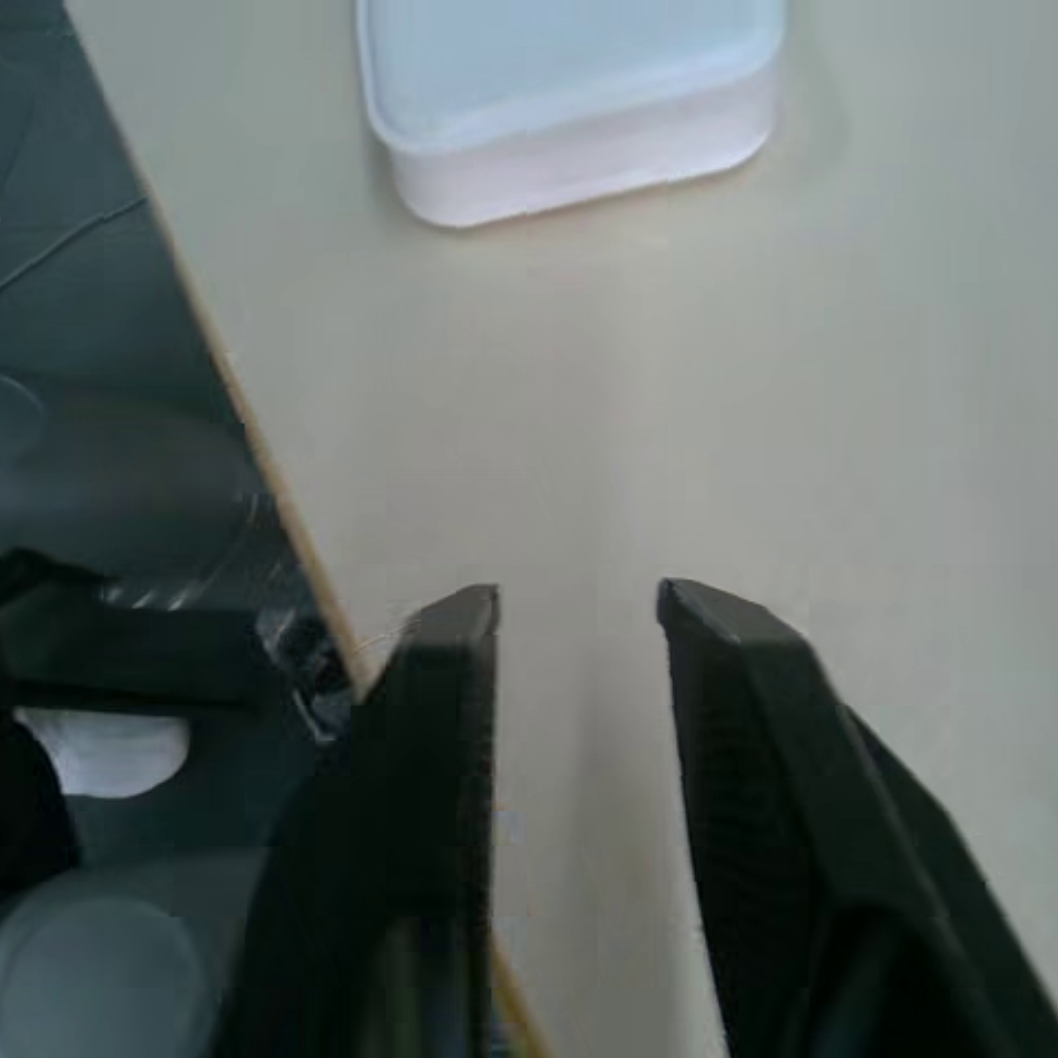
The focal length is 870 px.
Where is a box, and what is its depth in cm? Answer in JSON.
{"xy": [569, 89], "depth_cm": 16.1}
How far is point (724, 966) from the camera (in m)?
0.075
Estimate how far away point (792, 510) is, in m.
0.147
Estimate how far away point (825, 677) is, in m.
0.072
